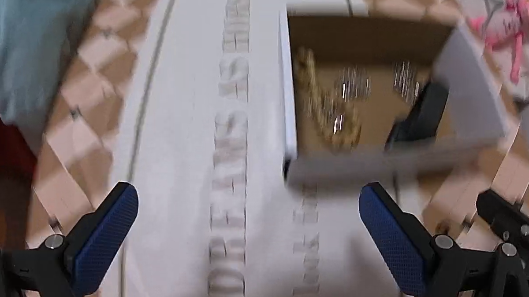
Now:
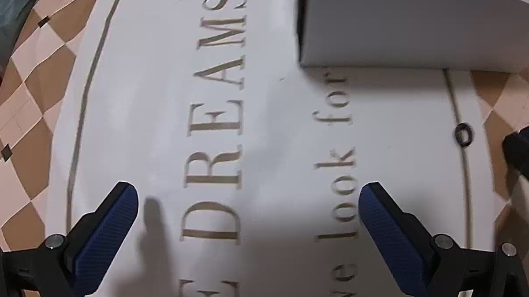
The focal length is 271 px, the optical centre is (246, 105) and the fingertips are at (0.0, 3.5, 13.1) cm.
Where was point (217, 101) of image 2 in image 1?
[229, 205]
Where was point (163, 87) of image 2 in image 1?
[189, 191]
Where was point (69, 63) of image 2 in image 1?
[108, 160]
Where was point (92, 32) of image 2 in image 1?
[125, 137]
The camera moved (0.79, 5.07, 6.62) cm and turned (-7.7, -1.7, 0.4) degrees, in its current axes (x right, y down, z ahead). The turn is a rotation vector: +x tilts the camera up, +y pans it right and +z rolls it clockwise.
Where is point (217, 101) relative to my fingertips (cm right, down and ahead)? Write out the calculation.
In image 1: (229, 205)
Lens distortion: too large to triangulate
Depth by eye ≈ 13.7 cm
Right of the camera = (x − centre x) × depth ÷ focal length = (217 − 246) × 13.7 ÷ 271 = -1.5 cm
Down from the camera = (y − centre y) × depth ÷ focal length = (101 − 105) × 13.7 ÷ 271 = -0.2 cm
From the fingertips = (right, down, depth) − fingertips = (-1.5, -0.2, 13.7) − (0.0, 3.5, 13.1) = (-1.5, -3.7, 0.6) cm
Between the fingers? no
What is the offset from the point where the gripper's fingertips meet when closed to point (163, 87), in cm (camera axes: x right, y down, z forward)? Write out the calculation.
In image 1: (189, 191)
Lens distortion: too large to triangulate
Depth by eye ≈ 14.4 cm
Right of the camera ≈ -4.6 cm
Down from the camera ≈ -1.0 cm
From the fingertips = (right, down, depth) − fingertips = (-4.6, -1.0, 14.4) − (0.0, 3.5, 13.1) = (-4.6, -4.5, 1.3) cm
Between the fingers? no
